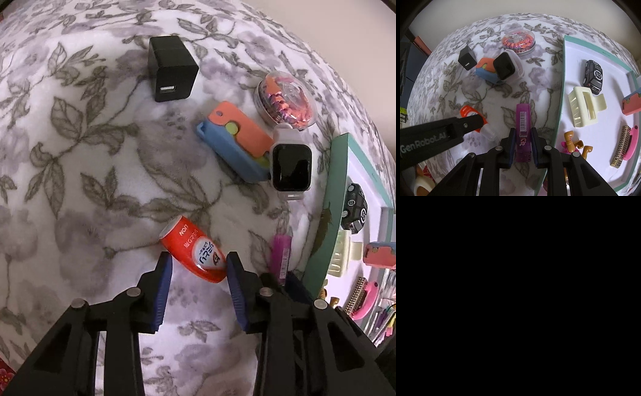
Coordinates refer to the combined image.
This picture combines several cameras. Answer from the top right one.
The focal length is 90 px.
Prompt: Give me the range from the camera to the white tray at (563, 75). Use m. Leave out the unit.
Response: 0.121

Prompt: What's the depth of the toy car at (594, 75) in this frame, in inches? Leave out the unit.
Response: 4.1

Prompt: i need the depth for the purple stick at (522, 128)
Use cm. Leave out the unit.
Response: 11.8

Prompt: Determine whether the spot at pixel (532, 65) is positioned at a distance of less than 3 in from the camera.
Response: no

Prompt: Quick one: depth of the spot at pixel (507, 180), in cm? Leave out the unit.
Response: 11.0

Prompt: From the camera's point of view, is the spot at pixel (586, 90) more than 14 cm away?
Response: no

